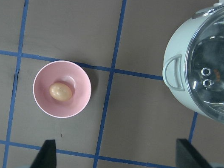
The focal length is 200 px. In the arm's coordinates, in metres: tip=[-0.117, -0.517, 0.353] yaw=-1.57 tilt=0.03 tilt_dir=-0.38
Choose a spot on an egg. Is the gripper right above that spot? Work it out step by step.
Egg: pixel (60, 91)
Where the gripper would land: (102, 84)
Gap right in the image ≈ -0.103 m
Gap up in the image ≈ -0.011 m
Image right, in the arm's axes = (cos(yaw), sin(yaw)) = (cos(-1.57), sin(-1.57)) = (0.001, -1.000)
Image up, in the arm's axes = (-sin(yaw), cos(yaw)) = (1.000, 0.001)
Move = gap right × image right + gap up × image up = -0.103 × (0.001, -1.000) + (-0.011) × (1.000, 0.001) = (-0.011, 0.103) m
Target = tip + move = (-0.117, -0.517) + (-0.011, 0.103) = (-0.128, -0.414) m
Length of the move = √((-0.011)² + 0.103²) = 0.104 m
Lined up (within 0.02 m)? 0.104 ≥ 0.02, so no
